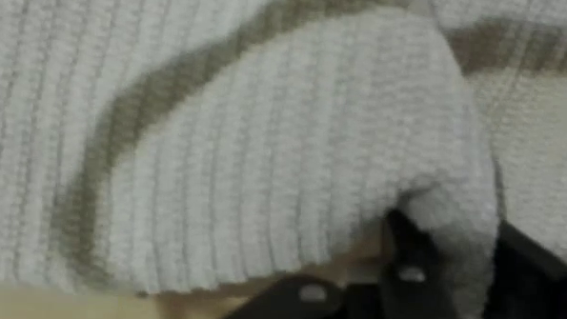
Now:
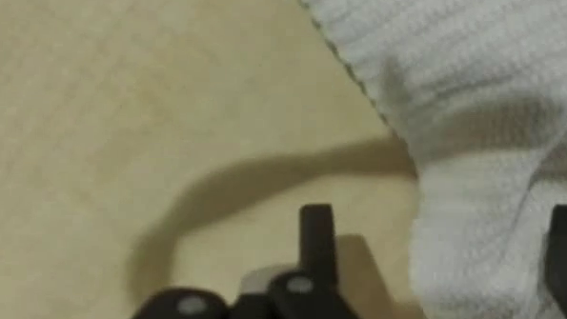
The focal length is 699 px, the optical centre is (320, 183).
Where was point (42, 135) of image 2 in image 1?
out of view
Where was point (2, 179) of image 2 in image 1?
out of view
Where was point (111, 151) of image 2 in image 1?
out of view
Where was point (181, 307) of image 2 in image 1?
on the gripper
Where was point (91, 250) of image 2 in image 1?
out of view
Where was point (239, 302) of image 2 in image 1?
on the gripper
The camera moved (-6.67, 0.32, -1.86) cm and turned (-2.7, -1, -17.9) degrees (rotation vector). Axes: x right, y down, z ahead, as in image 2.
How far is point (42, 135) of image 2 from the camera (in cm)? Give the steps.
In image 1: out of view, so can't triangulate
Depth by eye ≈ 18.3 cm
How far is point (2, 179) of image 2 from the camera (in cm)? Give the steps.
In image 1: out of view, so can't triangulate
Depth by eye ≈ 18.5 cm
